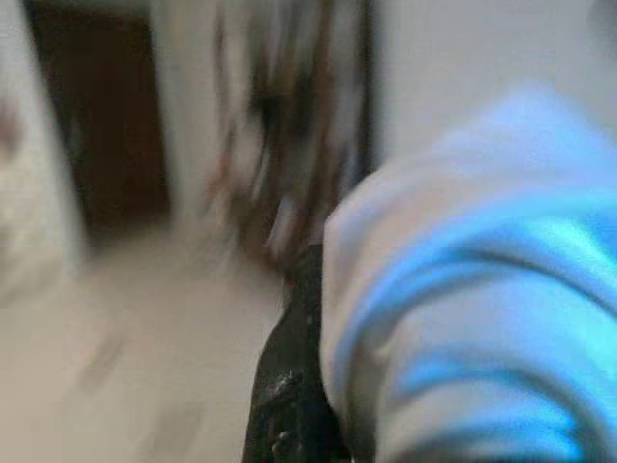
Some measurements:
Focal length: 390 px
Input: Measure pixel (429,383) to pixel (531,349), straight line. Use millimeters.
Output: Approximately 16 millimeters
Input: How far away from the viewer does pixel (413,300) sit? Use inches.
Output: Approximately 2.4 inches
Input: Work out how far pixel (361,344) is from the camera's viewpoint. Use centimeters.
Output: Approximately 6.1 centimeters
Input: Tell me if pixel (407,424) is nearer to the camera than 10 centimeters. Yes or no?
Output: Yes
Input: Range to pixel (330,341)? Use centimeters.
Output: Approximately 6.2 centimeters
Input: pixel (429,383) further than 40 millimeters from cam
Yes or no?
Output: Yes
